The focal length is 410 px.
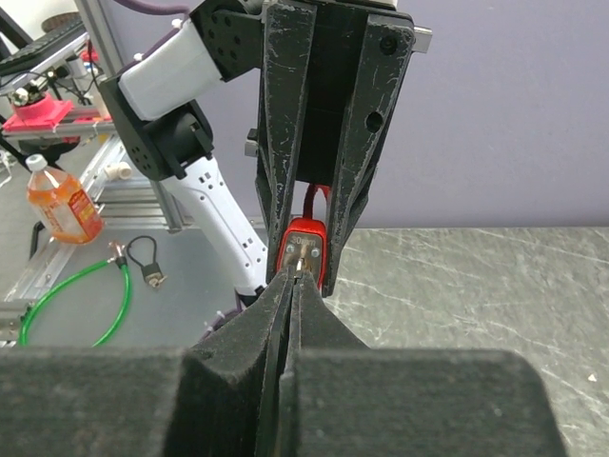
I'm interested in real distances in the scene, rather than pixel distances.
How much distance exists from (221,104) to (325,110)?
0.599 m

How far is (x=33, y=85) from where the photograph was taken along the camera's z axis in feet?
4.090

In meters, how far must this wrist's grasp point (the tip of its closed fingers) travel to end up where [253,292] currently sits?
0.439

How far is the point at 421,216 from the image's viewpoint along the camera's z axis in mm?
880

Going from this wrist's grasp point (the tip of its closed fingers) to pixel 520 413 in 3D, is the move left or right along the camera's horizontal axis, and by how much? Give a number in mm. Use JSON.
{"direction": "right", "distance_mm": 19}

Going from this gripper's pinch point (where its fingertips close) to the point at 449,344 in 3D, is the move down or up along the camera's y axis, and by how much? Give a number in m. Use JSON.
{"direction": "down", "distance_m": 0.169}

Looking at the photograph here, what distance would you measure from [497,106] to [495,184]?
0.563 feet

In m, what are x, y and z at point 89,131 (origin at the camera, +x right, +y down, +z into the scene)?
(-0.655, -0.295, 1.263)

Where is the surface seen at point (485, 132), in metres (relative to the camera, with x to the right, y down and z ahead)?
(0.327, -0.172, 0.736)

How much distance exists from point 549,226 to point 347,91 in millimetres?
847

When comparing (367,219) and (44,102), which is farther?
(44,102)

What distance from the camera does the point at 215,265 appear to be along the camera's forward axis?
823 mm

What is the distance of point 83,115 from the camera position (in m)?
1.302

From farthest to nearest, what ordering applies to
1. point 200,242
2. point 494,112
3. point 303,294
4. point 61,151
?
1. point 61,151
2. point 200,242
3. point 494,112
4. point 303,294

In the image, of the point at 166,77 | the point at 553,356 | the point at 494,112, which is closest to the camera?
the point at 166,77

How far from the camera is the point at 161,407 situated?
0.101 feet

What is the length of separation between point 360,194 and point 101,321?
68.8 cm

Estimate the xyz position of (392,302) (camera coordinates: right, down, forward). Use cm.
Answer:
(15.7, 13.1, 73.2)

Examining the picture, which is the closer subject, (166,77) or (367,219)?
(166,77)

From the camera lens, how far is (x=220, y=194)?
0.531m

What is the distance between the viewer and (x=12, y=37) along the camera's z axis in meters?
1.081

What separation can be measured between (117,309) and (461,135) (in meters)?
0.703

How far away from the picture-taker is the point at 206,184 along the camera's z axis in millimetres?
518

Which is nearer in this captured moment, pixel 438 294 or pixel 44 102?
pixel 438 294

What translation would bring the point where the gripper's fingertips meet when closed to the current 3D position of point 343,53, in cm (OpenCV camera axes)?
(2.1, -9.7, 3.6)

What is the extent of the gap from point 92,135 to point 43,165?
1.695 ft

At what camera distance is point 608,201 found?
820 mm
